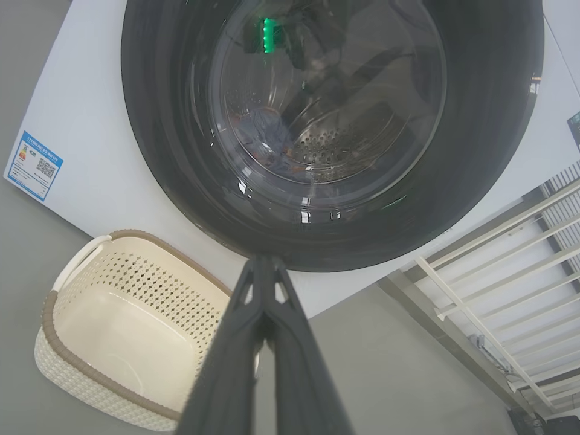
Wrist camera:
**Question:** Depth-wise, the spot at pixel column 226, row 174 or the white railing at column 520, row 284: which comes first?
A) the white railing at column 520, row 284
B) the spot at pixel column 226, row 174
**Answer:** B) the spot at pixel column 226, row 174

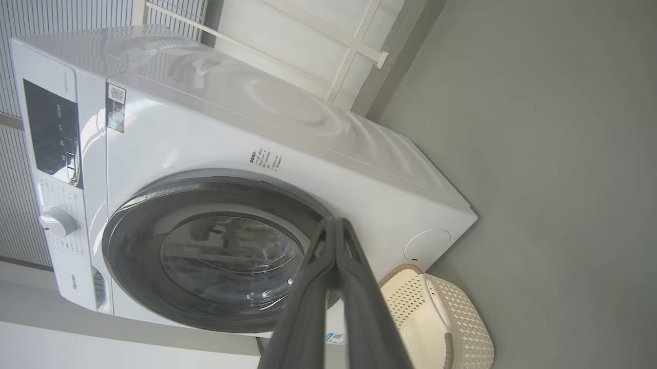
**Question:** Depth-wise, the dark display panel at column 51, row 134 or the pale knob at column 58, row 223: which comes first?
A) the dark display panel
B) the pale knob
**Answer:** A) the dark display panel

